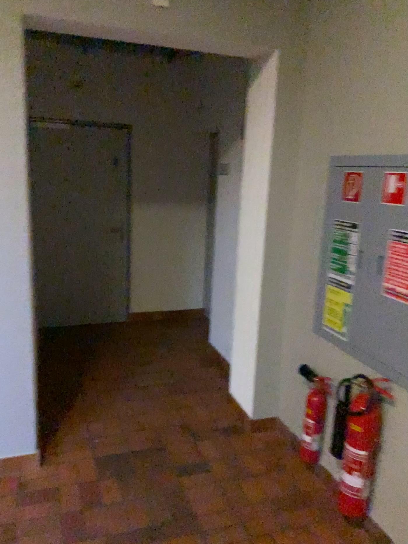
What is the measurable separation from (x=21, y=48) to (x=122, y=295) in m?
3.11

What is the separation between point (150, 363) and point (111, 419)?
95cm

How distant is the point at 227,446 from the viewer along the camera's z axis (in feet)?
9.29

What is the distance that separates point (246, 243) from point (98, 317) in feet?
8.32

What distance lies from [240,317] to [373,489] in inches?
51.0

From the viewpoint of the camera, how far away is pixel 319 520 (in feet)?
7.43

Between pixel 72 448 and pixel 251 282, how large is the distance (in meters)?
1.45

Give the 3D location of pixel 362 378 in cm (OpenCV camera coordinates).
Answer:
(73, 49, 214)

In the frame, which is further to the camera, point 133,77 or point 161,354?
point 133,77

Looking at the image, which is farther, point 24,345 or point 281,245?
point 281,245

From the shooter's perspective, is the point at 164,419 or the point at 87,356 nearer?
the point at 164,419

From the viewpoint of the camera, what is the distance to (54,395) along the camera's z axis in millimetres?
3336

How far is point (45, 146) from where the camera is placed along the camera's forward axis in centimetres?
442

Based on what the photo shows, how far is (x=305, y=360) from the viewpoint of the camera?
2.72 m

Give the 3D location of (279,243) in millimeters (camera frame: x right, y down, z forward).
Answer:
(454, -174, 2785)

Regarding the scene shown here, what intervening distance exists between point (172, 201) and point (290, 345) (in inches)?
100

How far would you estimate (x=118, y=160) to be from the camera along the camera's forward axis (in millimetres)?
4662

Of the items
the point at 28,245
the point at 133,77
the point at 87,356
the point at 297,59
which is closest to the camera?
the point at 28,245

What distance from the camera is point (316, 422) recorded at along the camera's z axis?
2.52 m

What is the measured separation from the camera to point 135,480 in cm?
249

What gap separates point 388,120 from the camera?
200cm

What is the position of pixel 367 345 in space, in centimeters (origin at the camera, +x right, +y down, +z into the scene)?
(76, 34, 218)

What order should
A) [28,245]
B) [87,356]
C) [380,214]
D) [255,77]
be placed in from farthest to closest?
[87,356] > [255,77] > [28,245] > [380,214]
